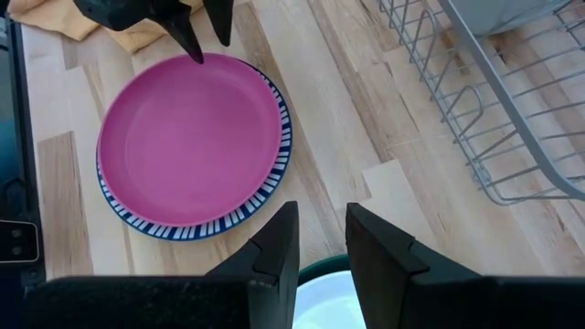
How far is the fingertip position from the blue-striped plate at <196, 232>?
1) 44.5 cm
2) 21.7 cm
2) 21.7 cm

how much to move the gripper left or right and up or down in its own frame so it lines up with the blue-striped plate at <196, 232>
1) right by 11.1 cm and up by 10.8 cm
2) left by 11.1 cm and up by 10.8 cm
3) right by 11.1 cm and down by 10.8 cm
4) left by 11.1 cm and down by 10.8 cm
4) left by 11.1 cm and down by 10.8 cm

